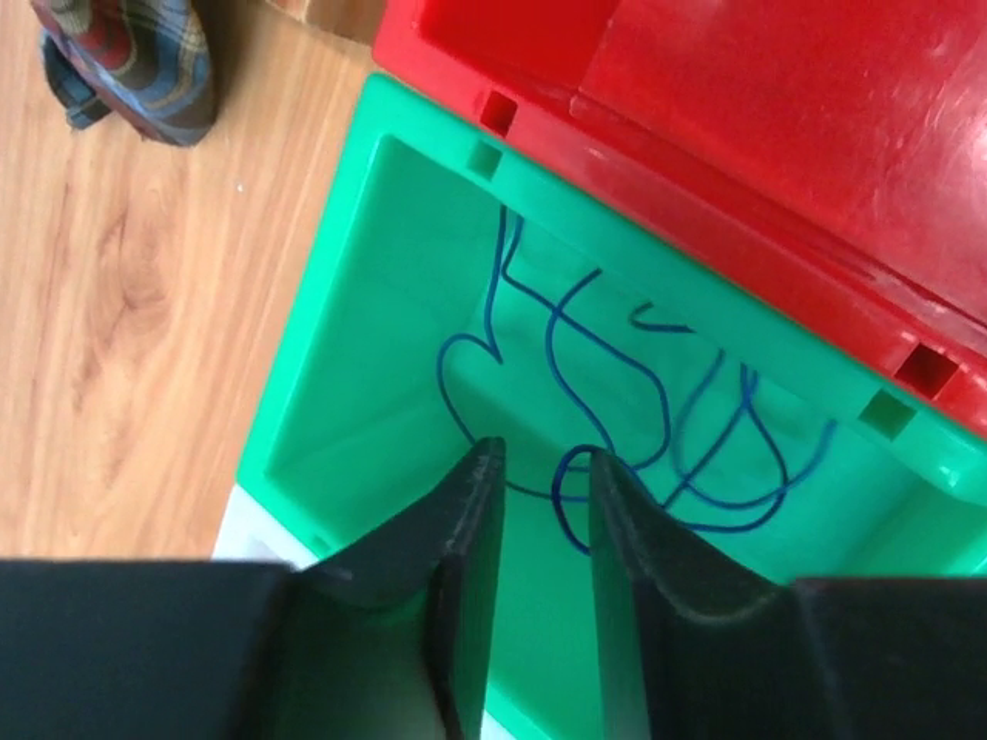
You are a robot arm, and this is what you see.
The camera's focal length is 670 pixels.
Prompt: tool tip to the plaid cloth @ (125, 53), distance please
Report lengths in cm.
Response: 18.7

